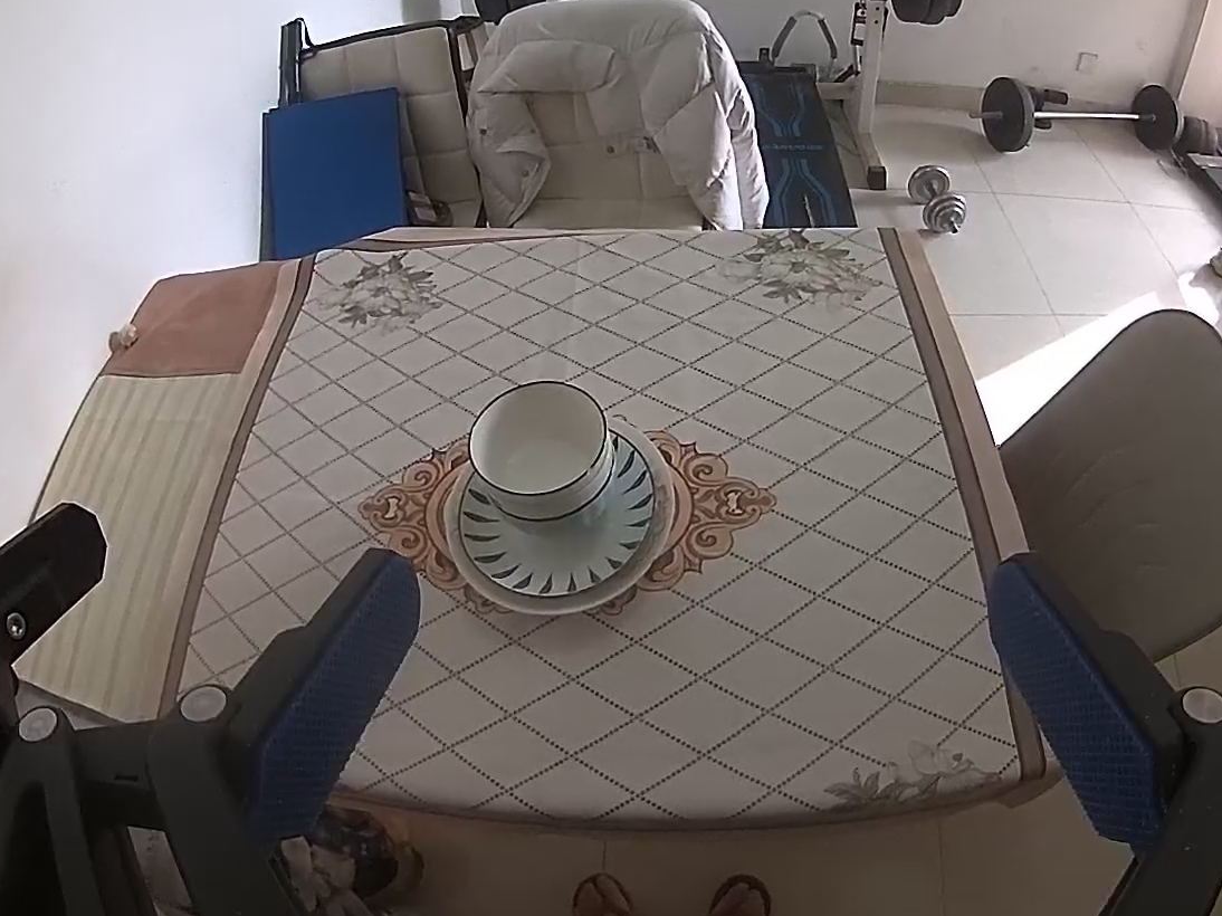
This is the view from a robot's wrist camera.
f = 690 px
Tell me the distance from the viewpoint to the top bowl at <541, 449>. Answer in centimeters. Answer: 54.0
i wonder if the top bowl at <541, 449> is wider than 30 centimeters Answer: no
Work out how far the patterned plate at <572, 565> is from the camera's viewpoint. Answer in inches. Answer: 21.8
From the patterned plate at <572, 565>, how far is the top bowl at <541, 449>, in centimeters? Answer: 10.4
